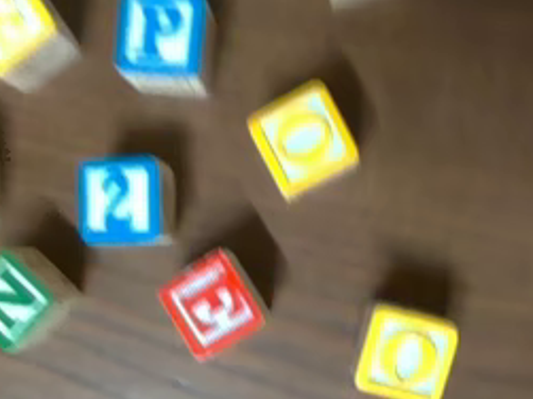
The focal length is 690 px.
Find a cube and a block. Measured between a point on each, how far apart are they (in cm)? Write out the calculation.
Cube: at (410, 340), depth ≈ 23.9 cm
Block: at (306, 147), depth ≈ 23.9 cm
Difference in the image plane ≈ 7.6 cm
Depth difference = 23.9 - 23.9 = 0.0 cm
Total distance = √(difference in the image plane² + depth difference²) = √(7.6² + 0.0²) = 7.6 cm
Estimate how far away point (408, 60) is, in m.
0.26
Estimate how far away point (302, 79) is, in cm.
26.7
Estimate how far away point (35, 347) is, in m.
0.29
